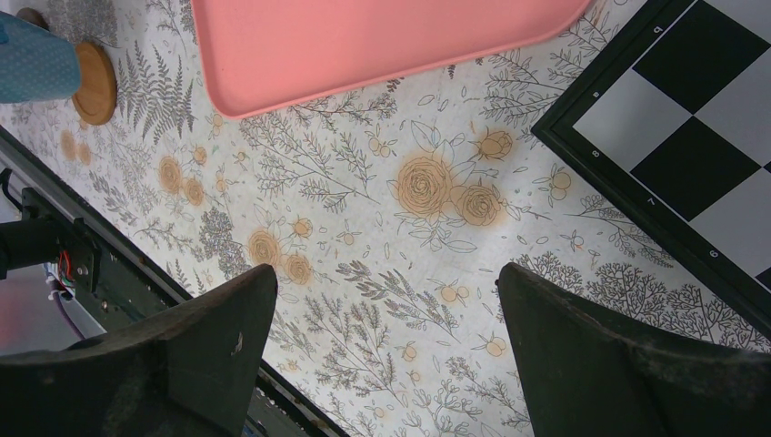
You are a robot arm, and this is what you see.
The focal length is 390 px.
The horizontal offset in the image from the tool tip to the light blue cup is 32.3 centimeters left.
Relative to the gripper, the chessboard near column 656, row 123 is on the right.
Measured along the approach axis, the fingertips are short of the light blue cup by 24.2 centimeters.
